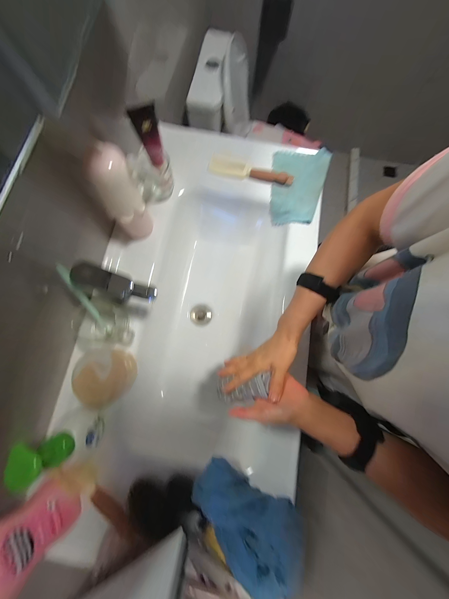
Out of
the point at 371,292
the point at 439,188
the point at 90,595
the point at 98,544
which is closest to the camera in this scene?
the point at 439,188

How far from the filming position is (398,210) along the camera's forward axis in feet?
0.744

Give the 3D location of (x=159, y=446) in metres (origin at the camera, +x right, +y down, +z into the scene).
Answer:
(-0.133, 0.300, 0.414)

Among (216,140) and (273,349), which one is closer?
(273,349)

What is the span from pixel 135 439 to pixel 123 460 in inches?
1.40

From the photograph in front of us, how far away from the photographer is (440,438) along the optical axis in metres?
0.181

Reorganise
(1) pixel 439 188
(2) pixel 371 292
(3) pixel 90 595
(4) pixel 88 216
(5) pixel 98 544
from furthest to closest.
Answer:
(4) pixel 88 216 > (5) pixel 98 544 > (3) pixel 90 595 > (2) pixel 371 292 > (1) pixel 439 188

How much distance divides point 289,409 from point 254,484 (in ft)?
0.729

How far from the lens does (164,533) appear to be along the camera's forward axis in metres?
0.354

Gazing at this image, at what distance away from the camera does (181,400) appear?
0.510 meters

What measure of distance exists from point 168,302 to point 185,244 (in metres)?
0.173

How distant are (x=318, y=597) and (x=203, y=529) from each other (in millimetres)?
263

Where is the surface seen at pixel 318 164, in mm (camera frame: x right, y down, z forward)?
(252, -361, 542)

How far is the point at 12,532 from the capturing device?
0.284 meters

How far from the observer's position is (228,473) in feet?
1.229

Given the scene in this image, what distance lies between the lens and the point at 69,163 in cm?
45.2

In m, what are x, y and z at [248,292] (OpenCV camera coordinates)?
(0.072, -0.022, 0.617)

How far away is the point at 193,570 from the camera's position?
0.363 m

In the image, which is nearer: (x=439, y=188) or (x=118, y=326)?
(x=439, y=188)

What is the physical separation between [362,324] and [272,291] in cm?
34.4

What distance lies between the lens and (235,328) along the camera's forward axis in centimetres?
62.2

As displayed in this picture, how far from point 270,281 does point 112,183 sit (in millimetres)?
438

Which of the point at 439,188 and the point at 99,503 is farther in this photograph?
the point at 99,503
